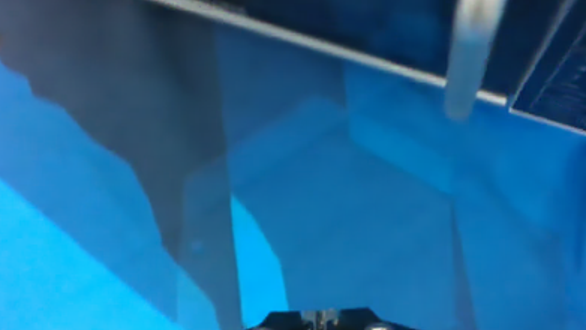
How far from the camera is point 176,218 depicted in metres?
0.435

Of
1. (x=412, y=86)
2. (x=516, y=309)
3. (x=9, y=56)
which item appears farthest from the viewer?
(x=9, y=56)

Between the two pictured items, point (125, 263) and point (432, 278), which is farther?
point (125, 263)

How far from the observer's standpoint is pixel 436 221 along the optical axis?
406 millimetres

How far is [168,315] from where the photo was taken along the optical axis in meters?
0.426

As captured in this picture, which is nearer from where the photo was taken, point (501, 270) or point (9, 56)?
point (501, 270)

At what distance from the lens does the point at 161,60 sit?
17.89 inches

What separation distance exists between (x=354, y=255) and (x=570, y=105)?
15.3cm

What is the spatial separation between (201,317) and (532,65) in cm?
24.7

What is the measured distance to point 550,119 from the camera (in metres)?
0.373

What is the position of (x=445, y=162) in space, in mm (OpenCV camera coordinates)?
(94, -1, 410)

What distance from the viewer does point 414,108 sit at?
1.374 ft

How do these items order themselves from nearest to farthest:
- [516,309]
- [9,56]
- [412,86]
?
1. [516,309]
2. [412,86]
3. [9,56]

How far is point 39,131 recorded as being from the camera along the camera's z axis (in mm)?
461

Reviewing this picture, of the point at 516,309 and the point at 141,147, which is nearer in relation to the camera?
the point at 516,309

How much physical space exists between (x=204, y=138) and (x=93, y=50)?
102mm

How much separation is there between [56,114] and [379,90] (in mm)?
217

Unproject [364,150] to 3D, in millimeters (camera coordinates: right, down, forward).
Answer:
(45, -9, 420)

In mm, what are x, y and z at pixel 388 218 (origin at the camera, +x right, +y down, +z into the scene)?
(59, 33, 411)

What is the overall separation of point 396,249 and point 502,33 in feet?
0.542

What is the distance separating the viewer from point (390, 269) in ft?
1.335

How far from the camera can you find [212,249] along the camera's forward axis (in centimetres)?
42.8

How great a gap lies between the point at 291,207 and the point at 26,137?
0.613ft
